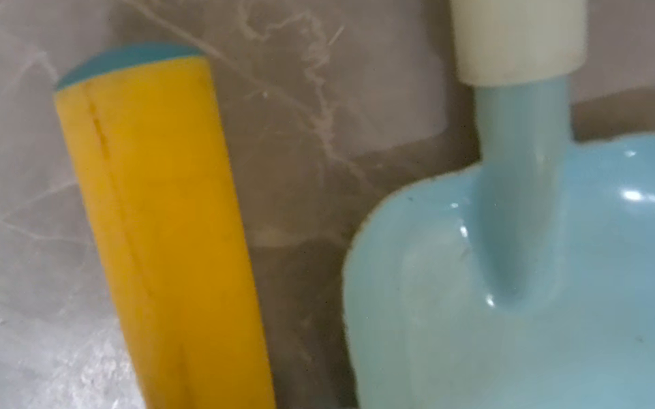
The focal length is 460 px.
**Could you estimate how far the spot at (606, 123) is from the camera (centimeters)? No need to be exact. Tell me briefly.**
From the viewpoint of this photo, the spot at (606, 123) is 10 centimeters away.

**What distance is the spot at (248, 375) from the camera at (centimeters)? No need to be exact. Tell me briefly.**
The estimated depth of the spot at (248, 375) from the camera is 8 centimeters.

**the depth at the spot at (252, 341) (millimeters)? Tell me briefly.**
In camera coordinates, the spot at (252, 341) has a depth of 77 millimeters.

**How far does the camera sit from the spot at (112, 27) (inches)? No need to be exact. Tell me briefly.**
The spot at (112, 27) has a depth from the camera of 3 inches.

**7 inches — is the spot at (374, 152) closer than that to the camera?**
Yes.

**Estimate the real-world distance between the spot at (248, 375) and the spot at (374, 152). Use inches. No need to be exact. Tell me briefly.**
The Euclidean distance from the spot at (248, 375) to the spot at (374, 152) measures 2 inches.

